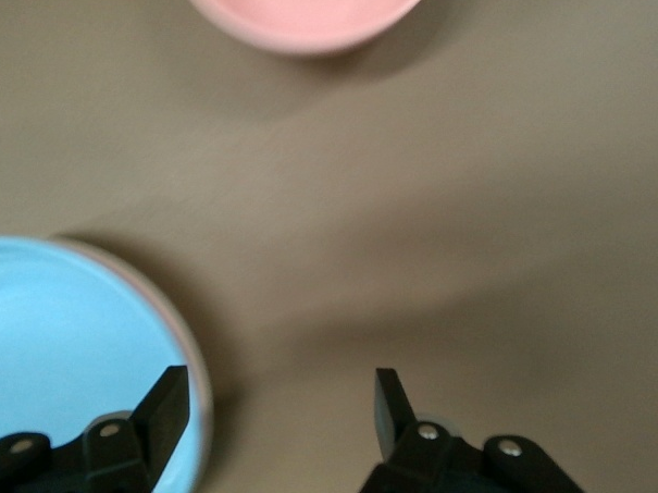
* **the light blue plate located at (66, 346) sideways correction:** Left 5.5 inches.
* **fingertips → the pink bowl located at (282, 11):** 7.2 inches.
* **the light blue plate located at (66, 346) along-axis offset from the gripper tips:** 3.6 inches.
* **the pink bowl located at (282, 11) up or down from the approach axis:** Up.
